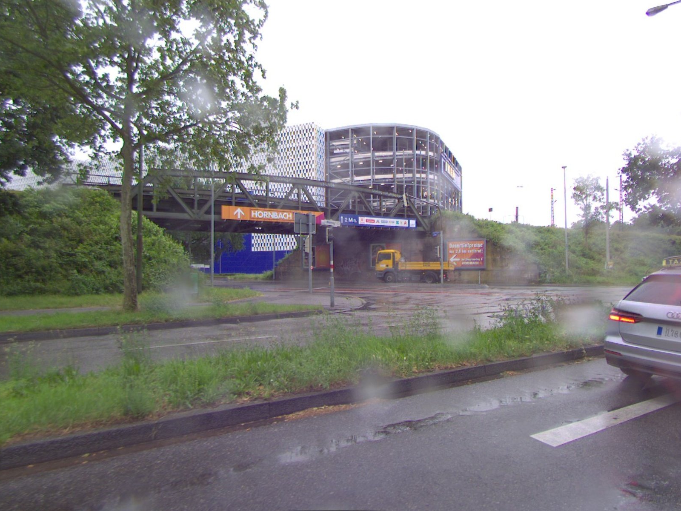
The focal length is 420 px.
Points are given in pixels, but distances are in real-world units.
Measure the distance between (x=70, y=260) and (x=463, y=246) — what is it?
3261cm

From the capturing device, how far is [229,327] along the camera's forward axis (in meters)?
12.4

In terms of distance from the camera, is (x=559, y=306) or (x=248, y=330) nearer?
(x=559, y=306)

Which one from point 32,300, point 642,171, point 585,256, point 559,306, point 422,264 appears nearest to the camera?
point 559,306

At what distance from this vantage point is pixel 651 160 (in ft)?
180

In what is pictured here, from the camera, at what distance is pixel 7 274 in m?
19.7

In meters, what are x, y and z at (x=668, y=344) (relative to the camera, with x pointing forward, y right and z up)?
(4.44, 3.48, -0.90)

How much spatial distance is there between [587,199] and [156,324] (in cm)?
5017

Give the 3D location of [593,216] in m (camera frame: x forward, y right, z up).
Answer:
(47.81, 28.78, 4.27)

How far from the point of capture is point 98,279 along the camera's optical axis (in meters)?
20.7

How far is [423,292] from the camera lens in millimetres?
23101

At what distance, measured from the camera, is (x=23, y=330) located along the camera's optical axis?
370 inches

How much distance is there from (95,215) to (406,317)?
993 inches

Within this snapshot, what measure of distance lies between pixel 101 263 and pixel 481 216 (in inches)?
1362

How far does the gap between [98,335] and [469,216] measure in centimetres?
3843

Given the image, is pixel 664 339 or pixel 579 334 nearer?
pixel 664 339

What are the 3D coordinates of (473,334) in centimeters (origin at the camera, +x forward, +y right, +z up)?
(676, 215, -122)

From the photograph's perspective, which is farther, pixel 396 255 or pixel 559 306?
pixel 396 255

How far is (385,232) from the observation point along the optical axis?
46339mm

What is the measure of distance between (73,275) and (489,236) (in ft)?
112

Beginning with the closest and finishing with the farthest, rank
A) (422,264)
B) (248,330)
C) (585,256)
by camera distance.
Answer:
(248,330)
(422,264)
(585,256)

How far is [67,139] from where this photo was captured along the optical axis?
15.9 meters

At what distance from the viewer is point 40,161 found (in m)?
17.6
